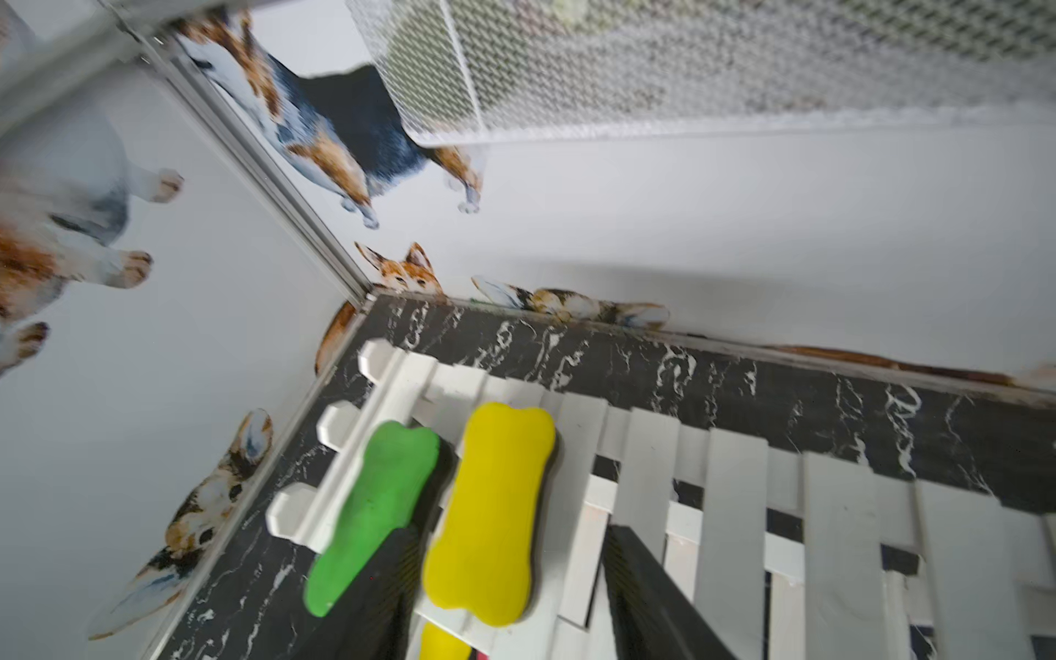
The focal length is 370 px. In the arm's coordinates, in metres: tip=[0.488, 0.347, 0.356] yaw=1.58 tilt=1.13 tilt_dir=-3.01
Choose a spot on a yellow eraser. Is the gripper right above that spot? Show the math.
Yellow eraser: pixel (478, 560)
Where the gripper would land: (566, 577)
Offset right in the picture ≈ -0.027 m
Offset up in the picture ≈ 0.003 m
Picture right, in the arm's axes = (cos(yaw), sin(yaw)) = (cos(1.58), sin(1.58)) = (-0.009, 1.000)
Picture up, in the arm's axes = (-sin(yaw), cos(yaw)) = (-1.000, -0.009)
Move = offset right × picture right + offset up × picture up = -0.027 × (-0.009, 1.000) + 0.003 × (-1.000, -0.009) = (-0.003, -0.027) m
Target = tip + move = (0.488, 0.347) + (-0.003, -0.027) = (0.485, 0.320) m
Distance to move = √((-0.003)² + (-0.027)²) = 0.027 m
Lined up (within 0.02 m)? 0.027 ≥ 0.02, so no
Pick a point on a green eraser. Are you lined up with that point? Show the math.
Green eraser: pixel (401, 455)
Where the gripper would land: (566, 577)
Offset right in the picture ≈ -0.065 m
Offset up in the picture ≈ 0.042 m
Picture right, in the arm's axes = (cos(yaw), sin(yaw)) = (cos(1.58), sin(1.58)) = (-0.009, 1.000)
Picture up, in the arm's axes = (-sin(yaw), cos(yaw)) = (-1.000, -0.009)
Move = offset right × picture right + offset up × picture up = -0.065 × (-0.009, 1.000) + 0.042 × (-1.000, -0.009) = (-0.041, -0.065) m
Target = tip + move = (0.488, 0.347) + (-0.041, -0.065) = (0.447, 0.282) m
Distance to move = √((-0.041)² + (-0.065)²) = 0.077 m
Lined up (within 0.02 m)? 0.077 ≥ 0.02, so no
